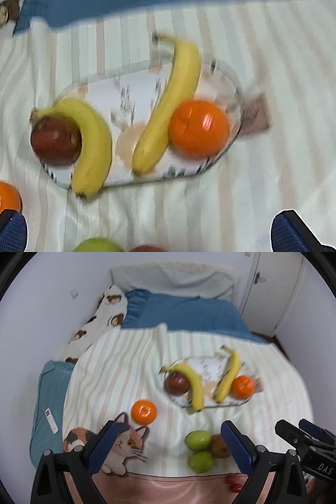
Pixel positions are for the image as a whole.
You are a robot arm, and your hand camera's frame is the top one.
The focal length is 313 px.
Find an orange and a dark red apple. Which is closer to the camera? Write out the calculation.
Orange: pixel (199, 128), depth ≈ 31.4 cm
Dark red apple: pixel (55, 139), depth ≈ 36.8 cm
Depths: 31.4 < 36.8
Closer to the camera: orange
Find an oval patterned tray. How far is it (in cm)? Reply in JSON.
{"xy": [110, 90], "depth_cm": 42.7}
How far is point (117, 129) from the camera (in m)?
0.402
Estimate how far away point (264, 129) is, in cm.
32.6
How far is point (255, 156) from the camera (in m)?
0.316
